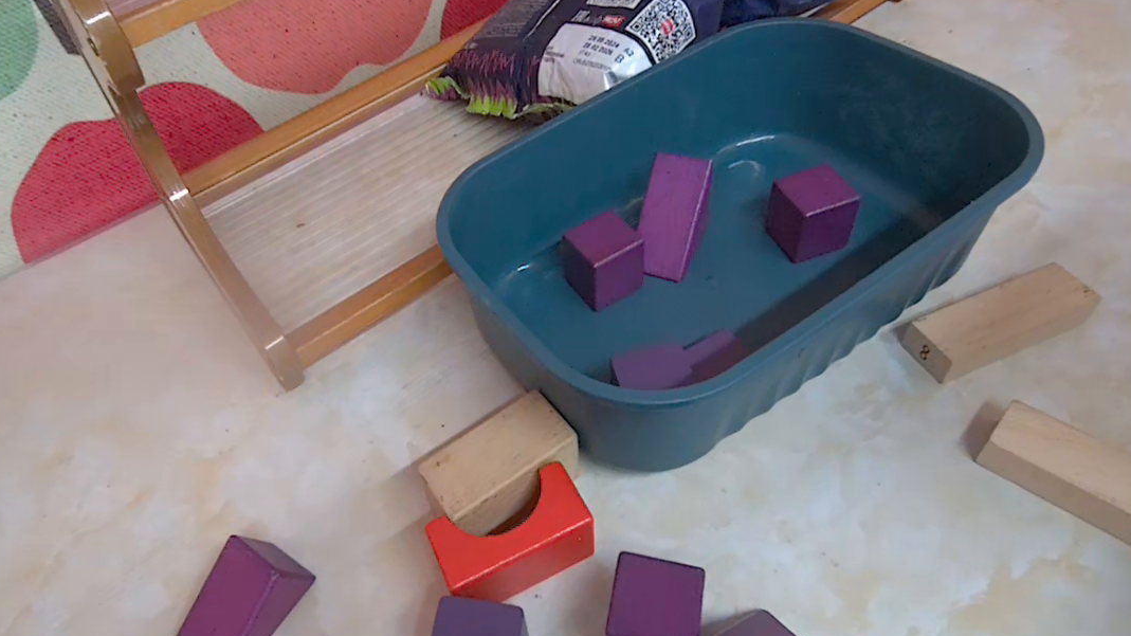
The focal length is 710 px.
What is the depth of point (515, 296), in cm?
36.5
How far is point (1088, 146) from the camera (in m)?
0.377
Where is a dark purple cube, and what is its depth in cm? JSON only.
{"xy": [809, 213], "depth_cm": 33.2}
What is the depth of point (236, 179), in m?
0.453
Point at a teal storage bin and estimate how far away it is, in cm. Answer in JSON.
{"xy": [782, 98], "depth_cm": 39.1}
